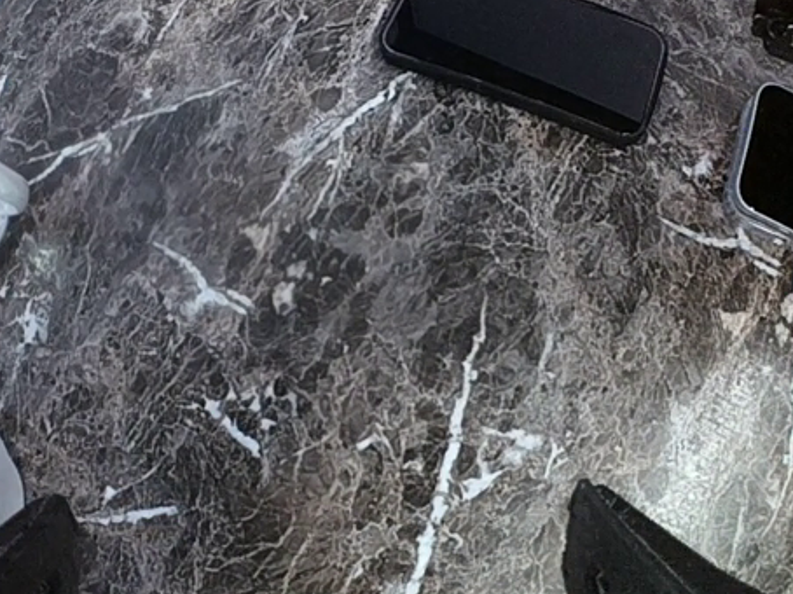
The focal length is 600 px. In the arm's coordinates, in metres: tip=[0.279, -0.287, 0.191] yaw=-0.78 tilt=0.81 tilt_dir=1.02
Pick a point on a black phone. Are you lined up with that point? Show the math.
Black phone: at (551, 53)
Where the gripper would land, going straight down: (413, 471)
Offset right in the picture: about 0.089 m
Offset up in the picture: about 0.199 m
Picture right, in the arm's axes = (cos(yaw), sin(yaw)) = (cos(-0.78), sin(-0.78)) = (0.711, -0.703)
Picture up, in the arm's axes = (-sin(yaw), cos(yaw)) = (0.703, 0.711)
Move = offset right * picture right + offset up * picture up = 0.089 * (0.711, -0.703) + 0.199 * (0.703, 0.711) = (0.203, 0.079) m
Target = tip + move = (0.279, -0.287) + (0.203, 0.079) = (0.482, -0.208) m
Length of the move = sqrt(0.203^2 + 0.079^2) = 0.218 m
Lined up (within 0.02 m)? 0.218 >= 0.02, so no
